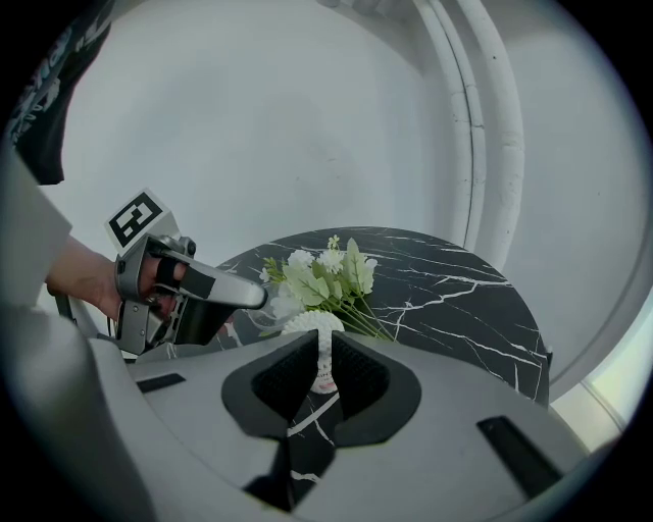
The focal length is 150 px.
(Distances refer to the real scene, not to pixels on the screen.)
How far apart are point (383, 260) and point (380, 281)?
0.085 metres

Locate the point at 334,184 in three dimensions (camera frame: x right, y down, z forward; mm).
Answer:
(33, -313, 606)

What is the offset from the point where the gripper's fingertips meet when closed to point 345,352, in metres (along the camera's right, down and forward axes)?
(0.019, 0.005, -0.019)

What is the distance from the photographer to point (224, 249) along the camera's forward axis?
58.8 centimetres

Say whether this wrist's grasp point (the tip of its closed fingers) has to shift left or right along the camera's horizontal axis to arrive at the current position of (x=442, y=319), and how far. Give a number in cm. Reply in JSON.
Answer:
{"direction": "right", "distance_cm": 16.7}

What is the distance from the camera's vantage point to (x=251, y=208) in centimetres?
56.3

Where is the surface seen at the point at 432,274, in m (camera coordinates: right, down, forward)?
(0.206, 0.031, 0.265)

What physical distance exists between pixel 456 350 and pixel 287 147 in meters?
0.722

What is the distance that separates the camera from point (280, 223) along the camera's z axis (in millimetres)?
616

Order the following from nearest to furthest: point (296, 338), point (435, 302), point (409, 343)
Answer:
point (296, 338) < point (409, 343) < point (435, 302)

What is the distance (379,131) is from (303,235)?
579mm

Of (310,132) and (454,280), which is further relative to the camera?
(310,132)

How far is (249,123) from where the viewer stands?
0.435 metres

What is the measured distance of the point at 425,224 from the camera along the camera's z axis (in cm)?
79.2

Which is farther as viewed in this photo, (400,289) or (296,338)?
(400,289)

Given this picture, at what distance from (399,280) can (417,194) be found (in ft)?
2.219

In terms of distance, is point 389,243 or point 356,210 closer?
point 389,243

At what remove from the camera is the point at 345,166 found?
58.8 cm

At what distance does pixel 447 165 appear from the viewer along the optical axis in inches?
25.14

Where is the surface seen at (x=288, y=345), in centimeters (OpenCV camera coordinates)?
(-2.2, 5.0, 8.2)

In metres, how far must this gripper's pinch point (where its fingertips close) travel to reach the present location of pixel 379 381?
0.057

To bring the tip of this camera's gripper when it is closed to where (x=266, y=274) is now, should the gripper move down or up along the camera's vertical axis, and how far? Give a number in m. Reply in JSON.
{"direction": "up", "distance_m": 0.027}

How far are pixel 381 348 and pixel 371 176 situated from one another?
28.05 inches

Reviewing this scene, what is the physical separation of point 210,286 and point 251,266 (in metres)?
0.345

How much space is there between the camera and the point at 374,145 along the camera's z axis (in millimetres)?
573

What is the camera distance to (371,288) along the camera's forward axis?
0.876 ft

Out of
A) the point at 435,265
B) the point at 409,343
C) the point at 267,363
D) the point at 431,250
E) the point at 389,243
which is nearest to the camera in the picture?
the point at 267,363
